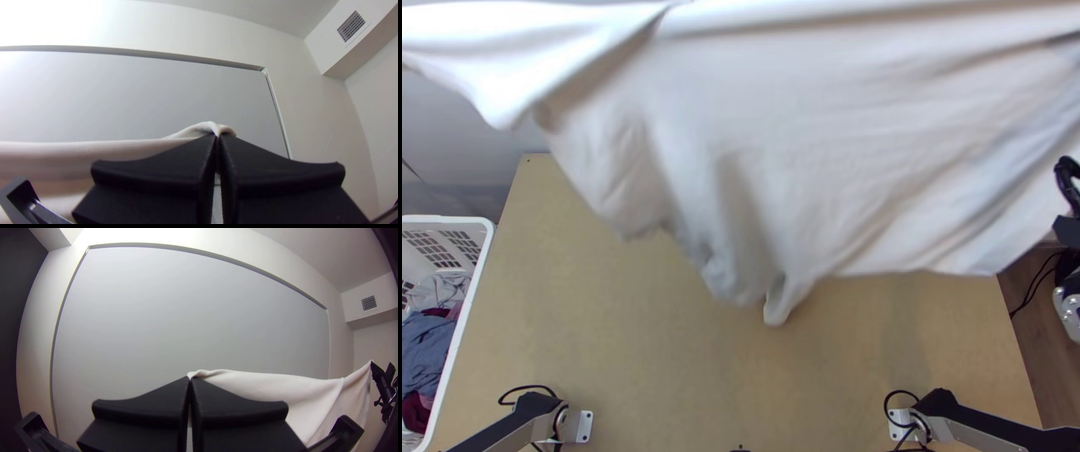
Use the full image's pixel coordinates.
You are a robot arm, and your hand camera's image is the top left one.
Prompt: What's the camera's distance to the small vent @ (x=351, y=25), in cm? Roughly is fine.
Response: 85 centimetres

Prompt: What's the camera's distance to the surface at (x=142, y=85), in cm? Roughly is fine.
Response: 66 centimetres

Prompt: What's the camera's distance to the surface at (x=253, y=33), in cm? Roughly is fine.
Response: 106 centimetres

Prompt: What's the camera's distance to the surface at (x=104, y=37), in cm? Roughly is fine.
Response: 69 centimetres

